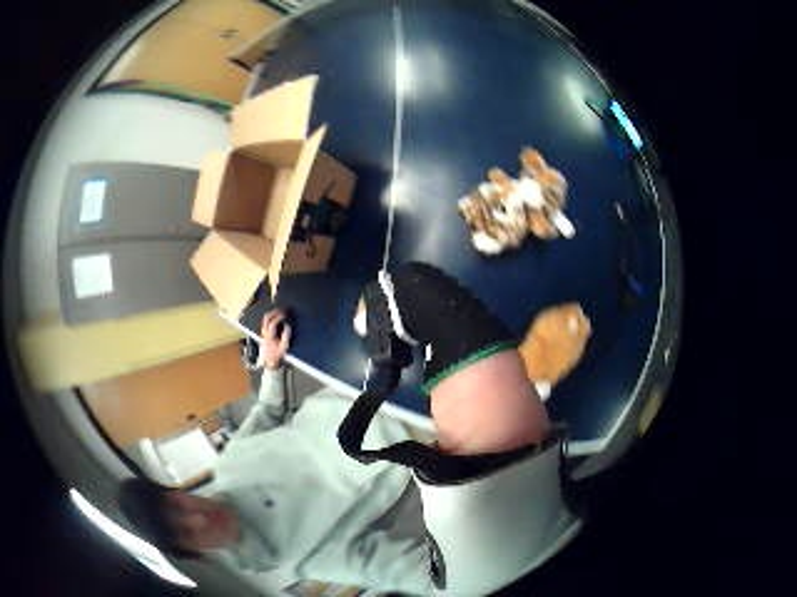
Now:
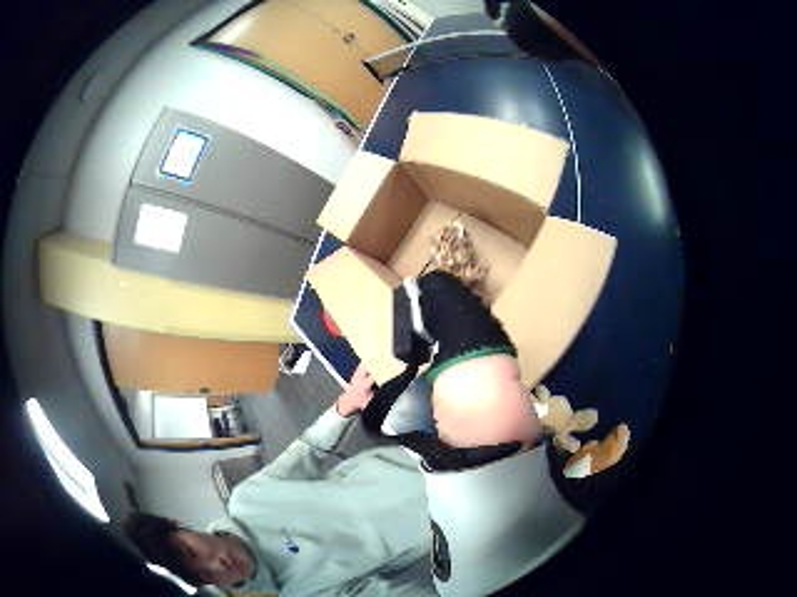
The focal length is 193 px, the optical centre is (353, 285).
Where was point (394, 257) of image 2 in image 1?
[263, 225]
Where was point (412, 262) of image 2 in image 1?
[274, 223]
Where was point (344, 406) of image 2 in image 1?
[269, 358]
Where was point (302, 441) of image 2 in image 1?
[258, 408]
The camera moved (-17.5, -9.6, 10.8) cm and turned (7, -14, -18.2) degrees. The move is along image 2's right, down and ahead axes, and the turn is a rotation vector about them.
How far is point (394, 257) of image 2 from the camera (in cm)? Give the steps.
Match in image 1: (263, 225)
Lens distortion: too large to triangulate
Depth ≈ 49.0 cm
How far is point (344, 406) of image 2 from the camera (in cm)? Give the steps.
Match in image 1: (269, 358)
Lens distortion: too large to triangulate
Depth ≈ 46.7 cm
